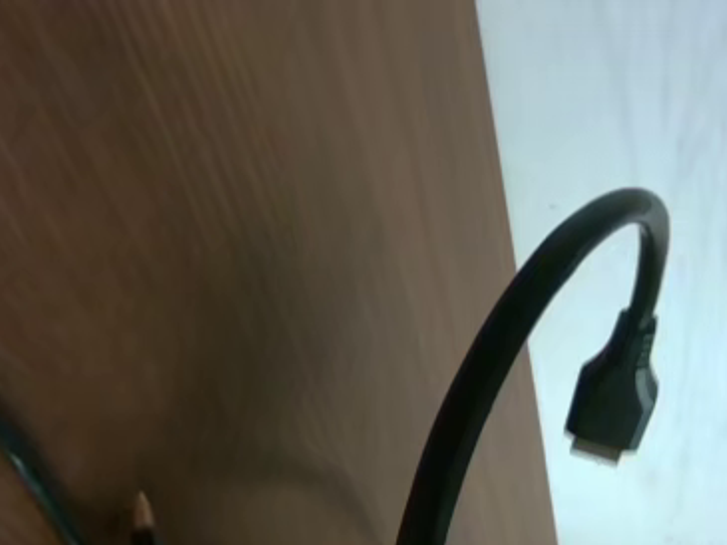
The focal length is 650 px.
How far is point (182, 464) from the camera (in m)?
0.23
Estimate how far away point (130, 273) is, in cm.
19.9
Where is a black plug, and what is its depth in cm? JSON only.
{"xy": [614, 394], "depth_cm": 18.4}
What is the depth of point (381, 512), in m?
0.35
